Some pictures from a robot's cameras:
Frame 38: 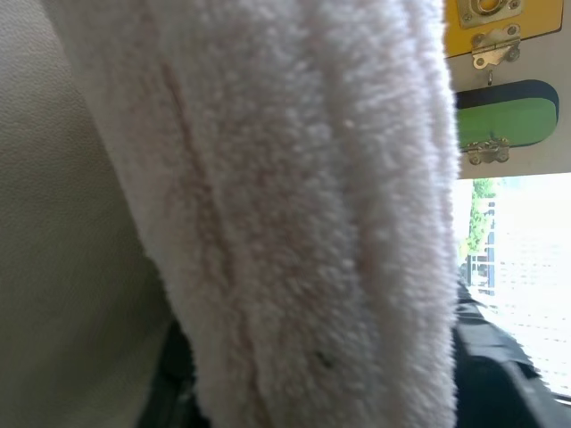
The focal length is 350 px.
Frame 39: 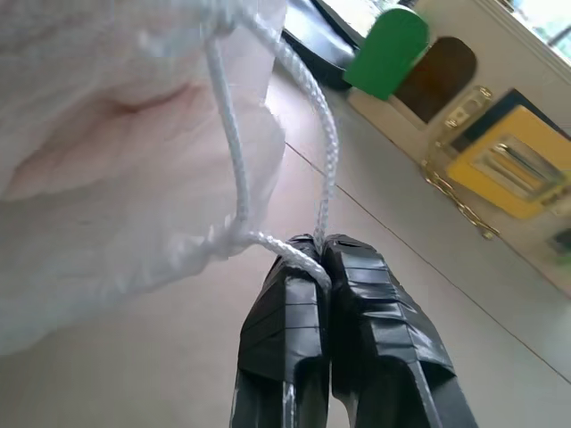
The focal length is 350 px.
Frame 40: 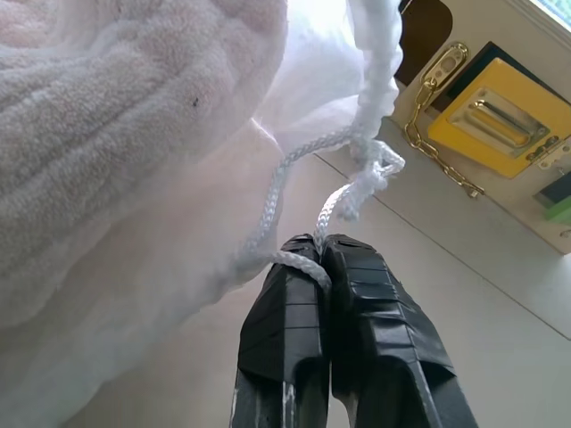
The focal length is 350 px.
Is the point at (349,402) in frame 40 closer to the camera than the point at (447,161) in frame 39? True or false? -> true
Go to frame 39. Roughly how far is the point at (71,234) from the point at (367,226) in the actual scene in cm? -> 18 cm
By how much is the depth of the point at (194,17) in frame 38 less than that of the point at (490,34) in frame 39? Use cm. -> 21 cm
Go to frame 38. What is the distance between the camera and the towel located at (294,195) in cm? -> 6 cm
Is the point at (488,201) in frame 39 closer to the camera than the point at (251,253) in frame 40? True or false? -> false
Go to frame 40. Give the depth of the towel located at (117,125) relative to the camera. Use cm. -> 6 cm
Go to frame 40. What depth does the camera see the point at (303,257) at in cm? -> 7 cm
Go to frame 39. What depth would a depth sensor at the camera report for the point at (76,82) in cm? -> 8 cm
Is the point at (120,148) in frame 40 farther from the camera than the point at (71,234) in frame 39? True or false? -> false
